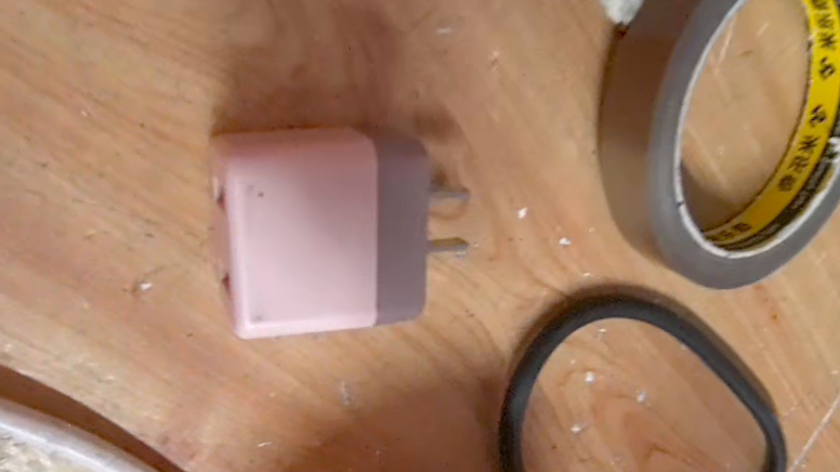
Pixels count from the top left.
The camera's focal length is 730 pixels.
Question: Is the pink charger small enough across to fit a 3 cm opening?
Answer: No.

